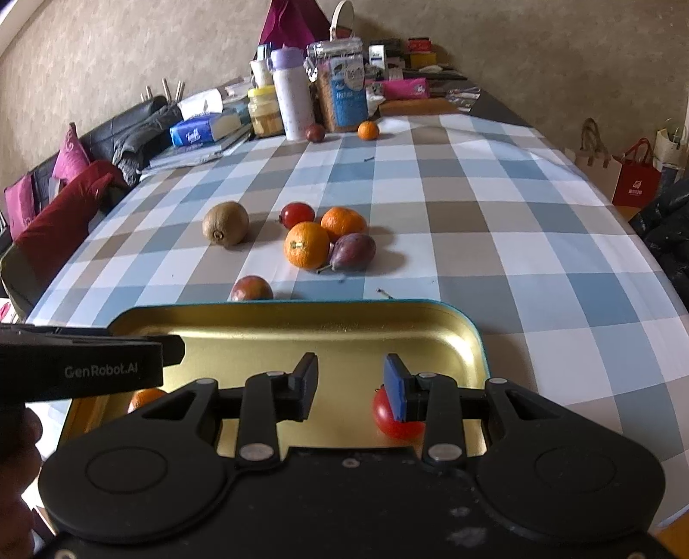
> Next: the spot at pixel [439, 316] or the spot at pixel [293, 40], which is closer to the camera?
The spot at pixel [439, 316].
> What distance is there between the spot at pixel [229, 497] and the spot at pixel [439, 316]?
18.9 cm.
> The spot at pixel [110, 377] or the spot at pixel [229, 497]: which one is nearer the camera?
The spot at pixel [229, 497].
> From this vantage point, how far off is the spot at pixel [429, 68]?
109.2 cm.
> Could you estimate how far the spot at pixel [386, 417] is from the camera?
16.1 cm.
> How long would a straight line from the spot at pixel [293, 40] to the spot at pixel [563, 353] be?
107.8 cm.
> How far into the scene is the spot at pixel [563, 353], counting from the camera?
19.8 cm.
